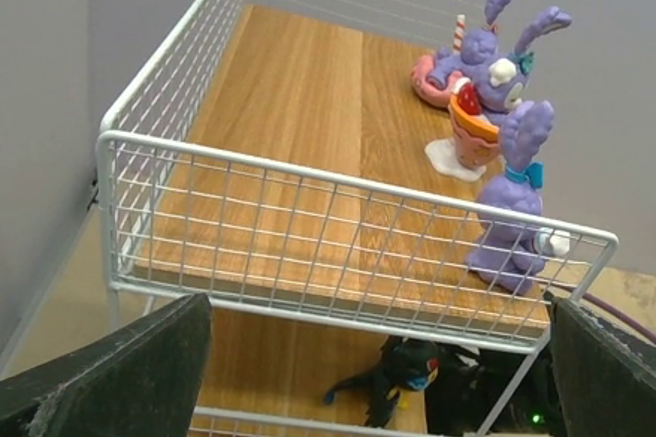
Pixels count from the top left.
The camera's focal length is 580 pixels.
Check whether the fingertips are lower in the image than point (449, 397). no
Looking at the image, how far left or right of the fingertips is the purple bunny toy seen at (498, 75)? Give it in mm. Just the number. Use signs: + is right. +56
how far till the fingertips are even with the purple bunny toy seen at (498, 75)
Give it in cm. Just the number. 17.8
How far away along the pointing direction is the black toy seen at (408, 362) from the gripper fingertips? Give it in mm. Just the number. 103
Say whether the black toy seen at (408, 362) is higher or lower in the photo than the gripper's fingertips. lower
